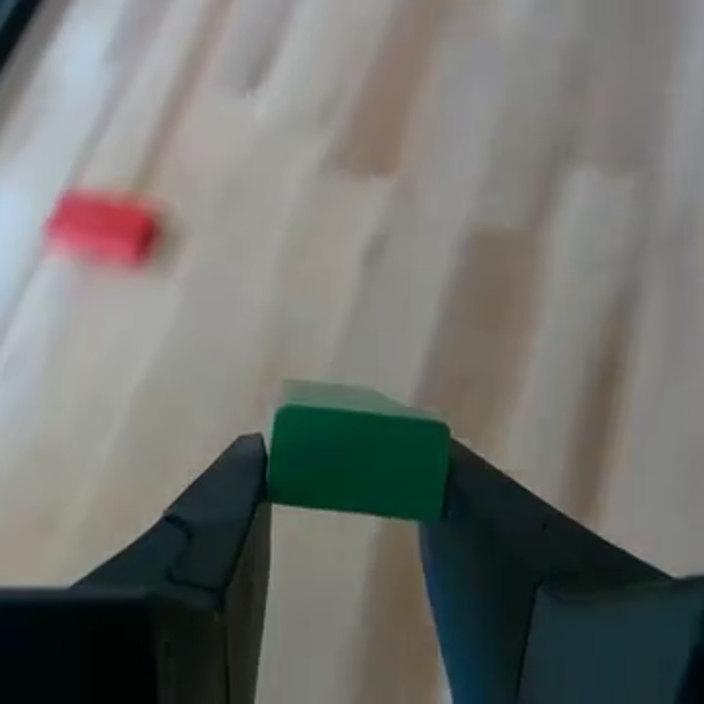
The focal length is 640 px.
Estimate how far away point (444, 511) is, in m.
0.089
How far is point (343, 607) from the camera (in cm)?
27.5
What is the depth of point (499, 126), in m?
0.343
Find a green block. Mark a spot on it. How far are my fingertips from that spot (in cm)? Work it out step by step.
Where the fingertips would meet: pixel (344, 468), depth ≈ 11.0 cm
Green block: pixel (362, 456), depth ≈ 8.6 cm
Ahead = object depth - fingertip depth = 8.6 - 11.0 = -2.4 cm
Right of the fingertips ≈ 0.0 cm
Down from the fingertips ≈ -0.6 cm
Straight-line distance = √(ahead² + right² + down²) = √((-2.4)² + 0.0² + (-0.6)²) = 2.5 cm
